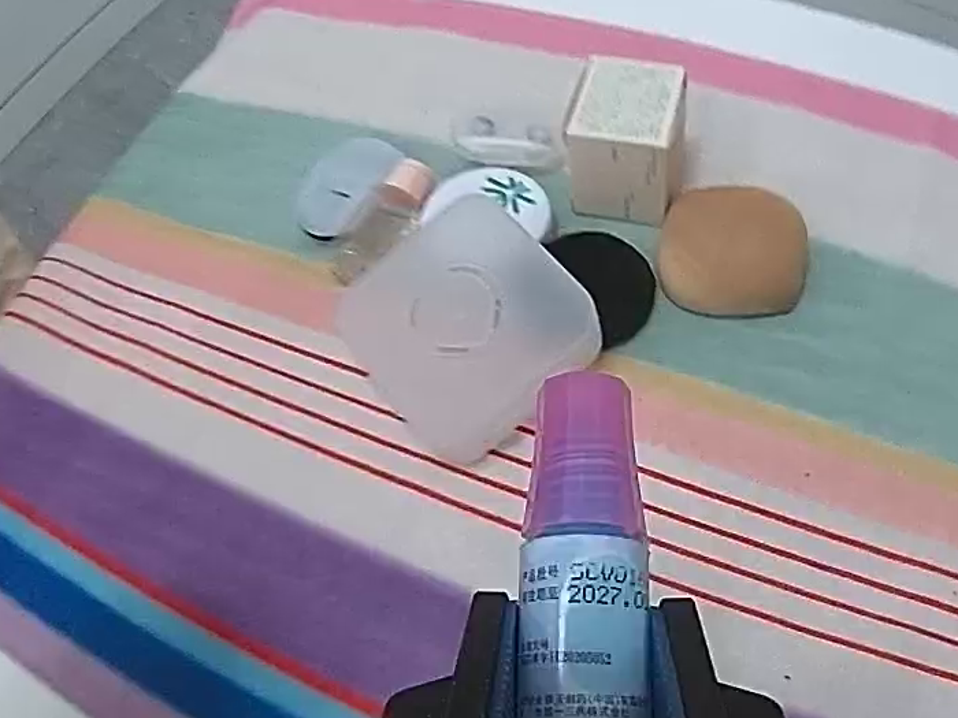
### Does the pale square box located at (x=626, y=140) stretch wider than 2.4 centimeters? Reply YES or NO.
YES

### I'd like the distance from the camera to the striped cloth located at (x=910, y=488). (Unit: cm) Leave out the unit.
29.4

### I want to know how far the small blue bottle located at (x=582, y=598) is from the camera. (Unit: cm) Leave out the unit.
11.0

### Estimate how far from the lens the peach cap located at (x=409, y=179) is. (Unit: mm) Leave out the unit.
354

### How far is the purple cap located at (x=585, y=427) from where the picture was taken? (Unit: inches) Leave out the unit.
5.0

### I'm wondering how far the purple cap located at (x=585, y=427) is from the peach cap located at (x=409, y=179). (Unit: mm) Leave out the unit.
260

